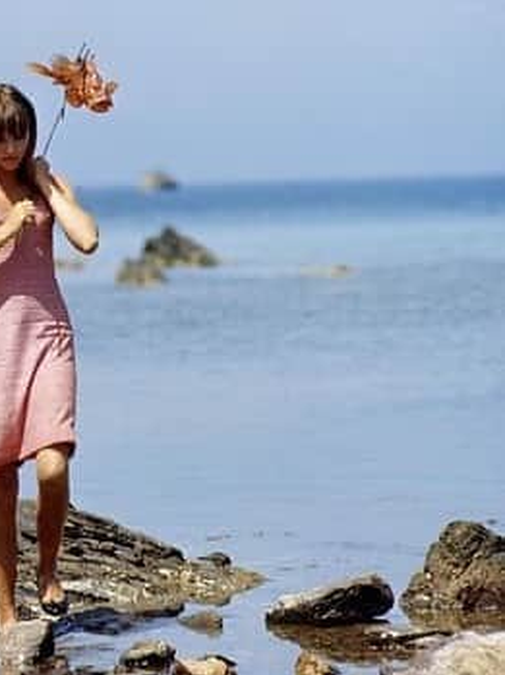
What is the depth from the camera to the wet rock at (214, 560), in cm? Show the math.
Opposite edges: (200, 557), (231, 562)
Physical size parallel to the image plane ≈ 14.8 cm
Size in the image = √((231 - 200)² + (562 - 557)²) = 31 px
Focal length ≈ 3630 px
Distance = focal length · physical size / size in the image = 3630 · 14.8 / 31 = 1733.0 cm
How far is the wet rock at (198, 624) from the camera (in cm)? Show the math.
Opposite edges: (179, 622), (224, 622)
Physical size parallel to the image plane ≈ 18.1 cm
Size in the image = 224 - 179 = 45 px
Distance = focal length · physical size / size in the image = 3630 · 18.1 / 45 = 1460.1 cm
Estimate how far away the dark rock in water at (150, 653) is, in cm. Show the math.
Opposite edges: (120, 655), (175, 655)
Physical size parallel to the image plane ≈ 20.3 cm
Size in the image = 175 - 120 = 55 px
Distance = focal length · physical size / size in the image = 3630 · 20.3 / 55 = 1339.8 cm
